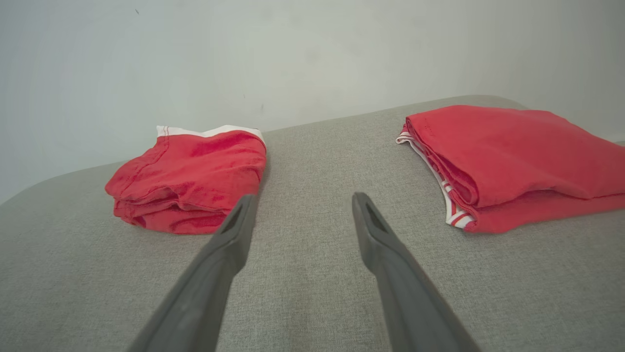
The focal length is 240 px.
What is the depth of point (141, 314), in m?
0.197
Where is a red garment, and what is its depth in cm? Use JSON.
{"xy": [177, 188], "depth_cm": 21.8}
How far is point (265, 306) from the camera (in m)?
0.185
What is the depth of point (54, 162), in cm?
65.6
